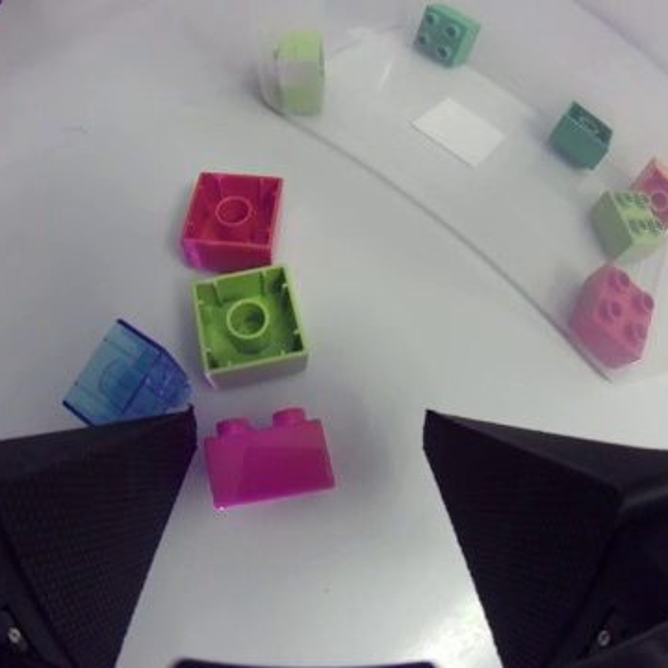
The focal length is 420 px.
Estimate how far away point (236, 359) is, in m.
0.133
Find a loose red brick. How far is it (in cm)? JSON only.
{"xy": [232, 212], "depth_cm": 15.0}
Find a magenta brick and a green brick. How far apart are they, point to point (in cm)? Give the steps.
Magenta brick: pixel (271, 457), depth ≈ 10.4 cm
Green brick: pixel (247, 320), depth ≈ 13.6 cm
Gap in the image plane ≈ 3.7 cm
Depth gap = 13.6 - 10.4 = 3.2 cm
Total distance = √(gap in the image plane² + depth gap²) = √(3.7² + 3.2²) = 4.9 cm
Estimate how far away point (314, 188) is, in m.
0.178
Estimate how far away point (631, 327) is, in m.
0.134
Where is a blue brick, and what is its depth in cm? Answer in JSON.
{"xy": [125, 372], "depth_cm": 10.9}
